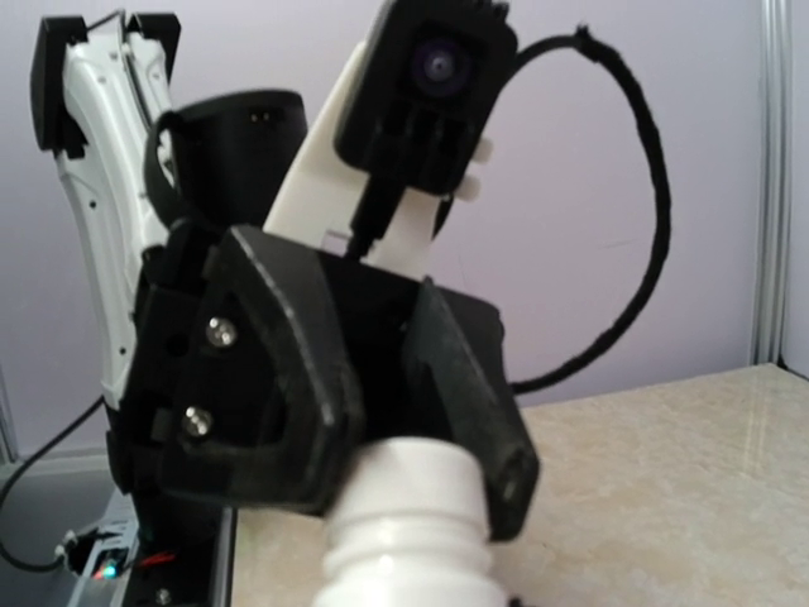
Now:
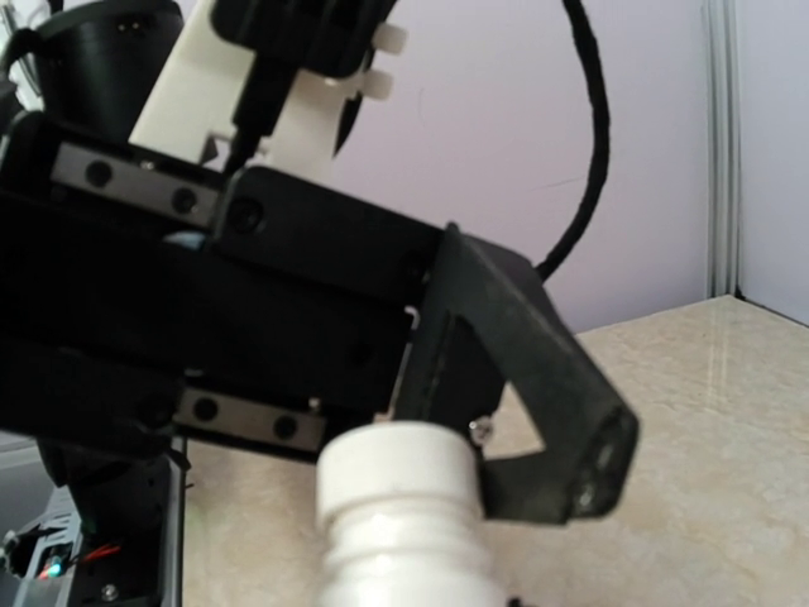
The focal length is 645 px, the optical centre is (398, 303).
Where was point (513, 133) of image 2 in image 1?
[572, 196]
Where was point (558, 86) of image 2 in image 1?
[617, 153]
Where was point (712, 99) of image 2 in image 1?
[765, 172]
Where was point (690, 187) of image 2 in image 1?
[739, 257]
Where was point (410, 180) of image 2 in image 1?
[471, 234]
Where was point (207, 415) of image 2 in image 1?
moved
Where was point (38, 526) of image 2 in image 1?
[96, 530]
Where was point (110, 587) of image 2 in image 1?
[164, 591]
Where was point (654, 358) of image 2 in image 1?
[693, 420]
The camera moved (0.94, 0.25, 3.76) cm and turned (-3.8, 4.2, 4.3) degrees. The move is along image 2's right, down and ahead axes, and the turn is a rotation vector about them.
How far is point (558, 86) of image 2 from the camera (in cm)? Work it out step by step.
Match in image 1: (617, 153)
Lens distortion: too large to triangulate
Depth by eye ≈ 72.2 cm
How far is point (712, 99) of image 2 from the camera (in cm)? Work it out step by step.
Match in image 1: (765, 172)
Lens distortion: too large to triangulate
Depth by eye ≈ 77.9 cm
